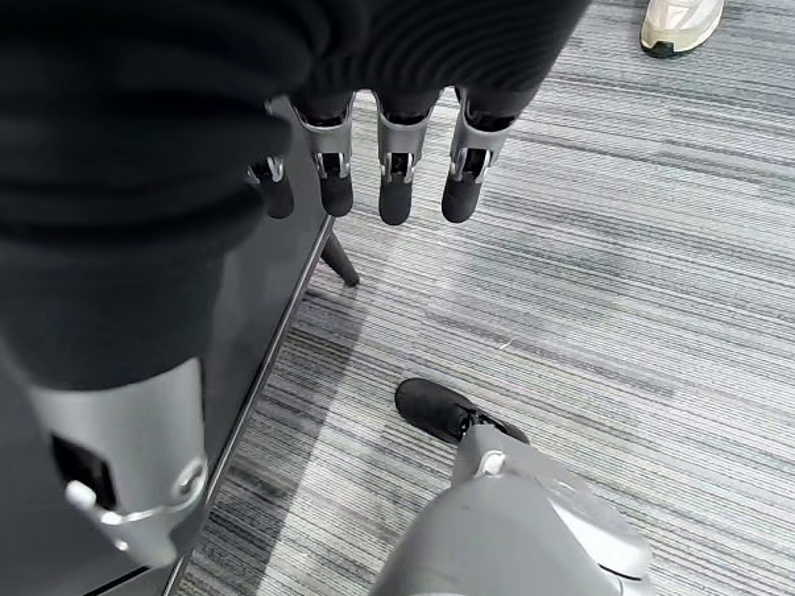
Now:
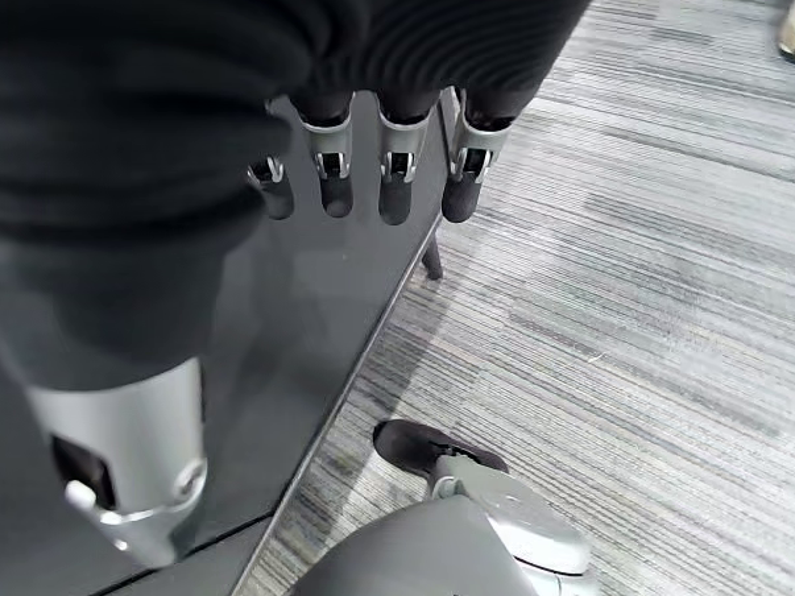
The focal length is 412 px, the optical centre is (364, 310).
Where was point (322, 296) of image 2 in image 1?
hidden
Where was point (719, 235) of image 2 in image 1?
[601, 218]
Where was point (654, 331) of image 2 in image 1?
[554, 313]
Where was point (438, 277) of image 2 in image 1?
[355, 283]
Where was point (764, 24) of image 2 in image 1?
[628, 24]
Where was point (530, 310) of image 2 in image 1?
[444, 306]
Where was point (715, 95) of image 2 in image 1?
[588, 92]
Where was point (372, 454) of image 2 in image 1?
[306, 471]
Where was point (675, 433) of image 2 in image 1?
[583, 405]
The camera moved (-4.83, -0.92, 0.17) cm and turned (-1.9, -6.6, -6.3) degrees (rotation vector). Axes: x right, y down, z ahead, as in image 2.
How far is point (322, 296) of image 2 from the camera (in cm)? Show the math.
Same point in image 1: hidden, so can't triangulate
Depth by eye ~ 29.4 cm
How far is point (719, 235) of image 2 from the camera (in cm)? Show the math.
Same point in image 1: (601, 218)
Lens distortion: small
Corrected for the turn = (601, 218) rotated by (1.9, 6.6, 6.3) degrees = (682, 227)
Disparity in x = 682 - 719 = -37 px
Pixels from centre = 682 - 364 = 318 px
Depth = (focal length * move right - pixels from centre * move ahead) / disparity = (412 * (-4.83) - 318 * 0.17) / (-37) = (-1989.96 - 54.06) / (-37) = -2044.02 / (-37) = 55.2 cm
